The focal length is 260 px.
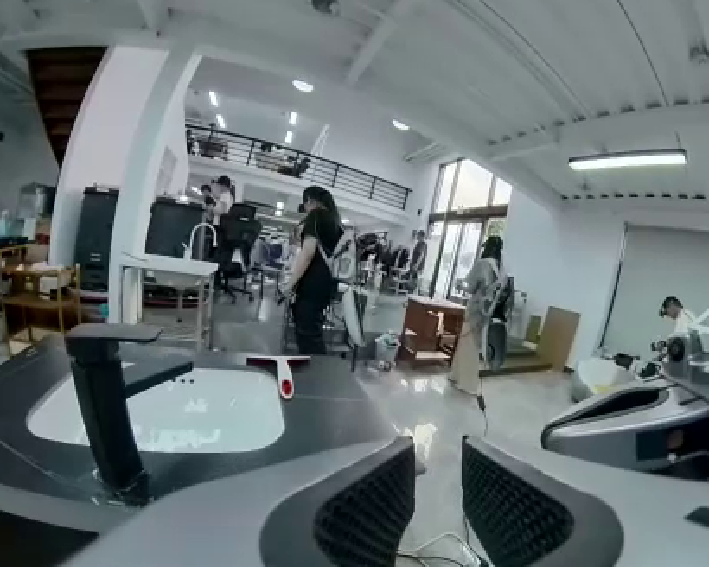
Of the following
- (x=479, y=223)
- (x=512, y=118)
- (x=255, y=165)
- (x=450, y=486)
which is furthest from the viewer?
(x=255, y=165)

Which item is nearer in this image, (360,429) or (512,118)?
(360,429)

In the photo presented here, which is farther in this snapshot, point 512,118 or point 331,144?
point 331,144

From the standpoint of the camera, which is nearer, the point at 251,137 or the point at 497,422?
the point at 497,422

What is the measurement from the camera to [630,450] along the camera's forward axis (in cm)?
7.8

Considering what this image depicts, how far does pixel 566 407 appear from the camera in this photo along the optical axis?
6.383ft

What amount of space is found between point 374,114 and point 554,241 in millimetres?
6584

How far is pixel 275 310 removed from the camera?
3.171 meters

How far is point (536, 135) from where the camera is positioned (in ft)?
7.110

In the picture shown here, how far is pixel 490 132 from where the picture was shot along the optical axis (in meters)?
2.604

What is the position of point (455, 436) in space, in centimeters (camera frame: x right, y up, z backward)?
(64.4, -105.8, -151.2)

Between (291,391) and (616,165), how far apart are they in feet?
9.848

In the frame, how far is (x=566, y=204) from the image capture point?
336.5cm

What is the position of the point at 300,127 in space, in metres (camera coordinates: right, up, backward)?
(-1.971, 5.062, -8.253)

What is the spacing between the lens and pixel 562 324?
3.168m

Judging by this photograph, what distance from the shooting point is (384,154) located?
7786mm

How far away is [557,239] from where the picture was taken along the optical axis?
348.7 centimetres

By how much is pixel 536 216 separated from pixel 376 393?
165.12 inches

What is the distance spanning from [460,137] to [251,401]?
3269mm

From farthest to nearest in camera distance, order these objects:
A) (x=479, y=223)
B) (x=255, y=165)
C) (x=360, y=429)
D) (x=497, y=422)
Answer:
(x=255, y=165)
(x=479, y=223)
(x=497, y=422)
(x=360, y=429)

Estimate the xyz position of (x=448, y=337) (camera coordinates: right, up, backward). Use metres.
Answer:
(1.124, -0.665, -2.976)

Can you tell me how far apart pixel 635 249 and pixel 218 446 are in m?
4.701

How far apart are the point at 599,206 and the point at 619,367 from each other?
98.69 inches
